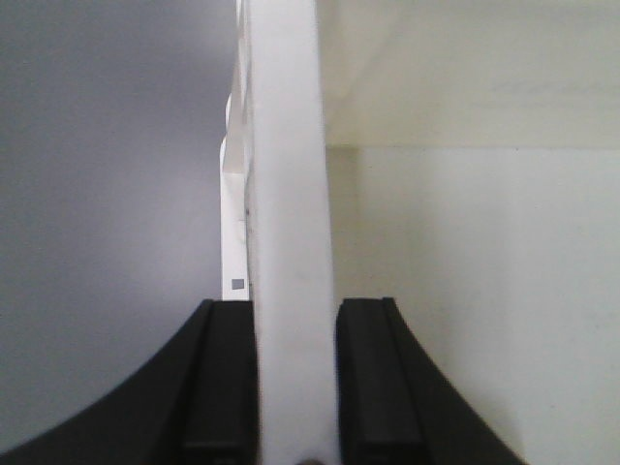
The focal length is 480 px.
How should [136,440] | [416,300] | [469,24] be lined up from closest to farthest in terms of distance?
[136,440], [469,24], [416,300]

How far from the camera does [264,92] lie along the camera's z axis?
0.353 ft

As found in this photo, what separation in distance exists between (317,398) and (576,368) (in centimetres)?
30.7

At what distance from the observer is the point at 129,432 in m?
0.067

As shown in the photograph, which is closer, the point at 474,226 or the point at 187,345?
the point at 187,345

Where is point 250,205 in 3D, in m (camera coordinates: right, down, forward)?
(-0.011, -0.001, 0.111)

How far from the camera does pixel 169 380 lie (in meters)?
0.081

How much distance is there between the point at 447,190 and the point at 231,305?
0.255 meters

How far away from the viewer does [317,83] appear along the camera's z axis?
11.0 centimetres

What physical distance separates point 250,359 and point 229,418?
0.051ft

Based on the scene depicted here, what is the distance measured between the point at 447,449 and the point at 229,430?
3.3cm

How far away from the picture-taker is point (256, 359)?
93 millimetres

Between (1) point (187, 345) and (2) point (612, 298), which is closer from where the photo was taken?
(1) point (187, 345)

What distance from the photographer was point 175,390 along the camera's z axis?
3.05 inches

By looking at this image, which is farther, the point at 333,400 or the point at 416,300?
the point at 416,300

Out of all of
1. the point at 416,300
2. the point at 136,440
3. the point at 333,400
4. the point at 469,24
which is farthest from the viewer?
the point at 416,300

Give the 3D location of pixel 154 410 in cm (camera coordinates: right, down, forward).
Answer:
(-2.2, 3.0, 7.3)

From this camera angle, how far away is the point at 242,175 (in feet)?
1.901

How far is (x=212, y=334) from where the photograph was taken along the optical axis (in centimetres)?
9.9

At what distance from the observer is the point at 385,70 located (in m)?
0.233

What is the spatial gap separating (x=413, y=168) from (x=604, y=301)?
16.5cm

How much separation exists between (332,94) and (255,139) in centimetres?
16.5

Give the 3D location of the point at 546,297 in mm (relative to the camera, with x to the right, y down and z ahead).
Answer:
(171, 60, 332)
